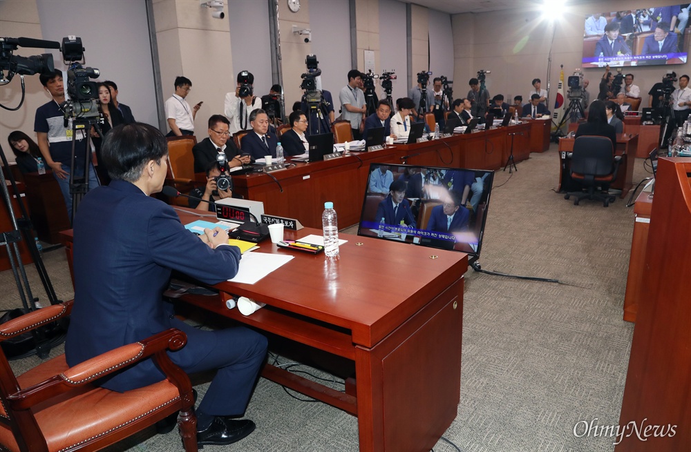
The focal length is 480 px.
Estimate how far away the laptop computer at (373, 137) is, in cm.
472.3
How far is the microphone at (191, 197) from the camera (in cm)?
195.5
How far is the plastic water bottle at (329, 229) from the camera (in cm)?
184.0
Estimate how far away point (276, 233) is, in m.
1.97
